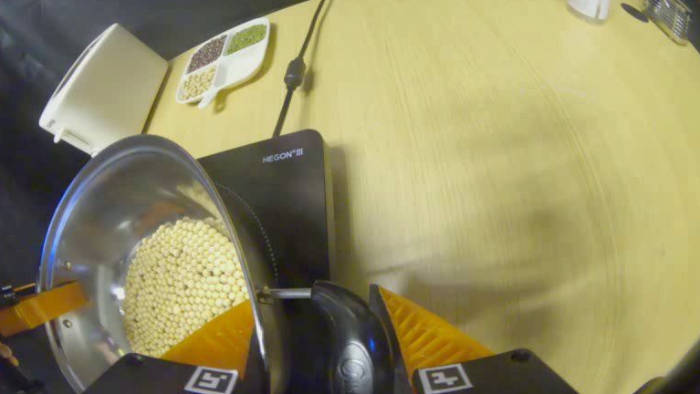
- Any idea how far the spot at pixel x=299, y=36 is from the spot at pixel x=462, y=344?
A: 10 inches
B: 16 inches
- B
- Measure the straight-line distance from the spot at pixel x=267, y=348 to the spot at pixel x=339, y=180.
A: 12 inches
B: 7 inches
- B
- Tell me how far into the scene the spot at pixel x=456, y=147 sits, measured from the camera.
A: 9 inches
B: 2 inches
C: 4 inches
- A
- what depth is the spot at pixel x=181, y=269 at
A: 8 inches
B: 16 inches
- A
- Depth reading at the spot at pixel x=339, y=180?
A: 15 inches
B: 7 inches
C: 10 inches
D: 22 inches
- C
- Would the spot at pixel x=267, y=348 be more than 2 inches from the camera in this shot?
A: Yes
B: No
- A
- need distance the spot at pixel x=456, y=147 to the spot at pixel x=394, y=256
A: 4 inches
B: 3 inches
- A
